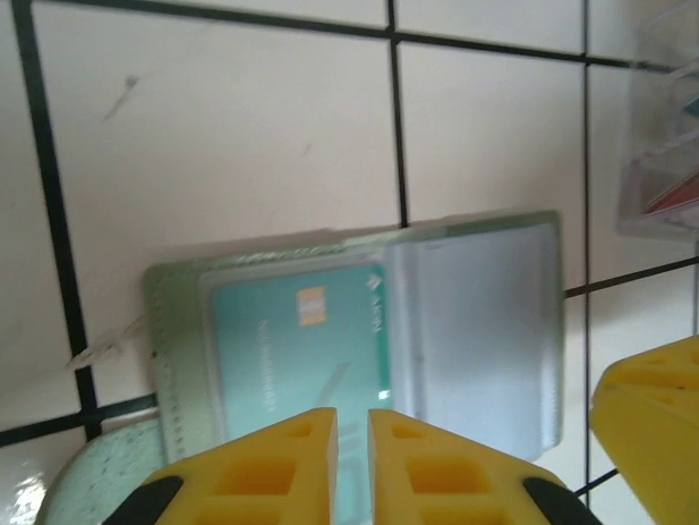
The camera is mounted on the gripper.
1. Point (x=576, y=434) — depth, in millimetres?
~210 mm
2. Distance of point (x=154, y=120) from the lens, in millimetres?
~113 mm
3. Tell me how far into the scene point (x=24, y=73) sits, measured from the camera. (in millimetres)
~99 mm
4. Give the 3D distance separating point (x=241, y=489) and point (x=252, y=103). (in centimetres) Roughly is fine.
~10 cm
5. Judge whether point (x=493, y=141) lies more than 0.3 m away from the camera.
No
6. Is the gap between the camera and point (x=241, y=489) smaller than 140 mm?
Yes
